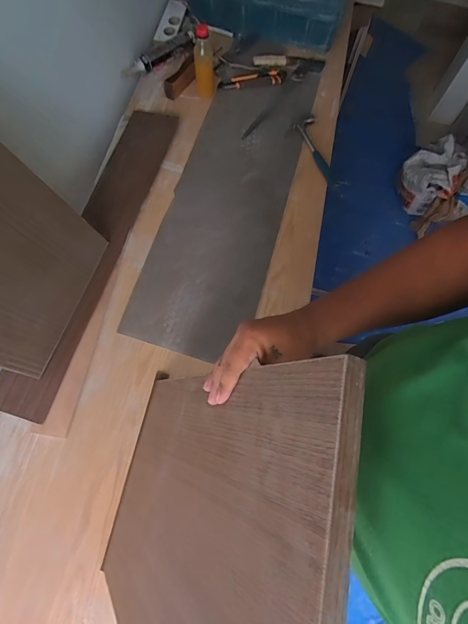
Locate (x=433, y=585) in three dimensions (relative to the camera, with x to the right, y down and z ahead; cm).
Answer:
(11.3, 15.5, 19.2)

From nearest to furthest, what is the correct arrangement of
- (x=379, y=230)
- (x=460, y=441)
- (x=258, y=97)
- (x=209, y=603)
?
(x=460, y=441) → (x=209, y=603) → (x=258, y=97) → (x=379, y=230)

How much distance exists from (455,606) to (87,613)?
664mm

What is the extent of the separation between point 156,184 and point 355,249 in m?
0.96

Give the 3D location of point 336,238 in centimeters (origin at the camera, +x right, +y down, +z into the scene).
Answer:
(45.4, -32.9, 150.1)

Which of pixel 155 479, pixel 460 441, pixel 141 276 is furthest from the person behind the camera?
pixel 141 276

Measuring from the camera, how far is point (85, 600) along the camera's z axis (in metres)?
0.60

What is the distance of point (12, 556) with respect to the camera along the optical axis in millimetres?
617

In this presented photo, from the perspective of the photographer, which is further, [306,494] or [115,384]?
[115,384]

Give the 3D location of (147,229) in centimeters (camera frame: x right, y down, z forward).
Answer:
(-22.5, -21.4, 87.7)

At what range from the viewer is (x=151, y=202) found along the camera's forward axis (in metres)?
0.90

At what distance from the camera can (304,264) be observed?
0.85 meters

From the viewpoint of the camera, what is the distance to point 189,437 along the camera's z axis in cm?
45.8

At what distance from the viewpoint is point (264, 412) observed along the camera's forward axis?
31.9 centimetres

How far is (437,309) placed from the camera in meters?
0.36

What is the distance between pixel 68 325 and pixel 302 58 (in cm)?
107.8

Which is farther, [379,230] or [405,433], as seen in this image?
[379,230]

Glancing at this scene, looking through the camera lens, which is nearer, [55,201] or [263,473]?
[263,473]

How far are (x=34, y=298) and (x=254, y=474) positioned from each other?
577 mm

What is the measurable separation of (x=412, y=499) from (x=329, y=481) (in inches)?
2.14

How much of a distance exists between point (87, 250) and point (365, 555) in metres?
0.74

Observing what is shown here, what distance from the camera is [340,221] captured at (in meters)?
1.51

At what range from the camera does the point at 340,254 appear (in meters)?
1.50
